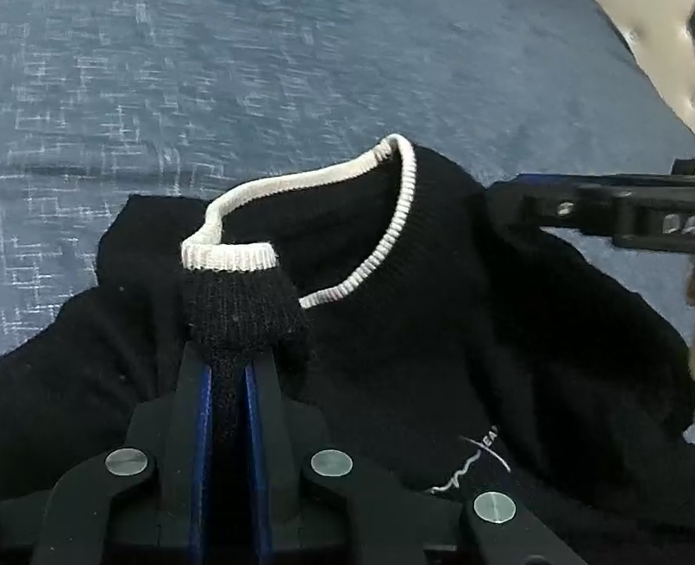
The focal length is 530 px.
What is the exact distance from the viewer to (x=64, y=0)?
0.290 metres

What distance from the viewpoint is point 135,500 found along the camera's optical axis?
0.072 m

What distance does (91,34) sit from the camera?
0.938 feet

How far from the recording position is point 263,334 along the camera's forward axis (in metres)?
0.118

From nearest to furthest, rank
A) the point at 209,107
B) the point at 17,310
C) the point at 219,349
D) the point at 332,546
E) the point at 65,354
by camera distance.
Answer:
the point at 332,546, the point at 219,349, the point at 65,354, the point at 17,310, the point at 209,107

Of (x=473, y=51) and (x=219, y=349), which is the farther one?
(x=473, y=51)

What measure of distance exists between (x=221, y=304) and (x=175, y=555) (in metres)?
0.062

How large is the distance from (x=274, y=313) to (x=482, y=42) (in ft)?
1.947

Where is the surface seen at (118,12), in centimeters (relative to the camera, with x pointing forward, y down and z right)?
(31.2, -18.9, -15.4)

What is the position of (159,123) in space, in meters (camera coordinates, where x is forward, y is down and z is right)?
(0.274, -0.088, -0.103)

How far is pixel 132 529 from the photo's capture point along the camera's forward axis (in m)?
0.067

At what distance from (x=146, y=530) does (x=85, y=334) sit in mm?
96

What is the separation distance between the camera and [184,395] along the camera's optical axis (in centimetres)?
9.4

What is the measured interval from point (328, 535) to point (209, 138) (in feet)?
0.842

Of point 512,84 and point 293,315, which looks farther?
point 512,84

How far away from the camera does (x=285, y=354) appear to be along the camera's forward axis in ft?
0.408

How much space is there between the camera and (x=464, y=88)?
501 mm

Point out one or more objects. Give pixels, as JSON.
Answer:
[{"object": "black sweater", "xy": [439, 346]}]
